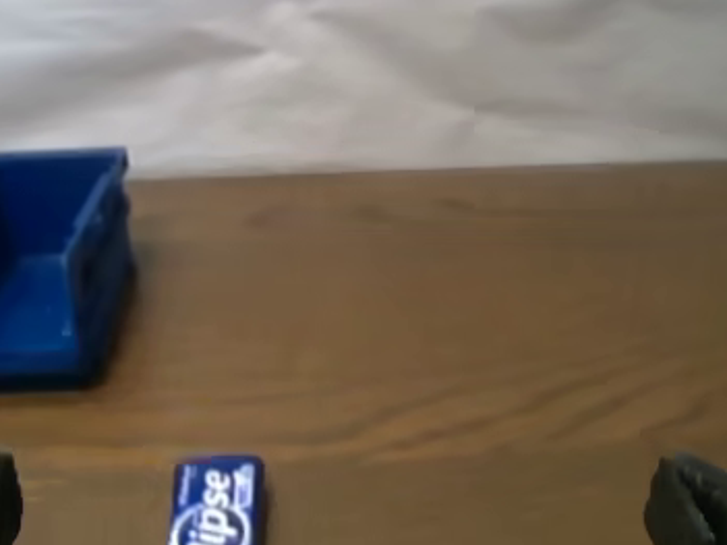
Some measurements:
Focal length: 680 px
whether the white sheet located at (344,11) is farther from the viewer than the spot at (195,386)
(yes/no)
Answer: Yes
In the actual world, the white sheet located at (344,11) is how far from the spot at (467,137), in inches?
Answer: That's roughly 6.4 inches.
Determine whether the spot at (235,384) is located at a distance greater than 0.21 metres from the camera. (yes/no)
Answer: Yes
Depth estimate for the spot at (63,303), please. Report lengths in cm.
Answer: The camera is 43.1 centimetres from the spot at (63,303).
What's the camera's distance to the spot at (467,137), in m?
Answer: I'd estimate 0.617 metres.
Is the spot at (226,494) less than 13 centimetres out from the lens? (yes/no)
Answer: No
